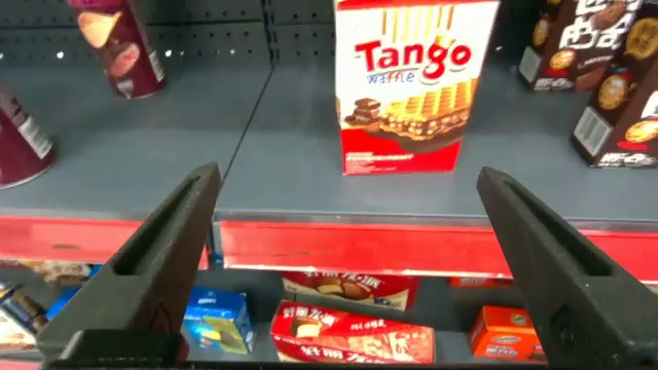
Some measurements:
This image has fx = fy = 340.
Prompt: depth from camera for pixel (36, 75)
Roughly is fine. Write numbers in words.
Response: fifty centimetres

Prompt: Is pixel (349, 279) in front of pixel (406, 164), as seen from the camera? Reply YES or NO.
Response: NO

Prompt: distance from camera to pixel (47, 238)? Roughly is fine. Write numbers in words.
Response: twenty-nine centimetres

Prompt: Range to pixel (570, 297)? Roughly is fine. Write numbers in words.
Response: eight centimetres

